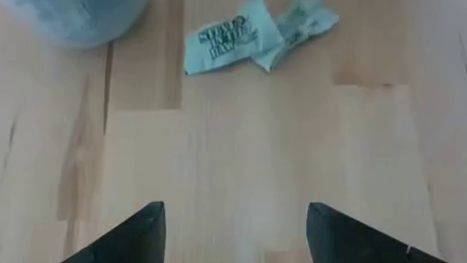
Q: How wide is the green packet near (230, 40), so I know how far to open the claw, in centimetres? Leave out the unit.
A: 2.5
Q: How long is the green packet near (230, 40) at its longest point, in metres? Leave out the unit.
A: 0.056
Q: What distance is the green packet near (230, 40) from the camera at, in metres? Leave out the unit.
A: 0.201
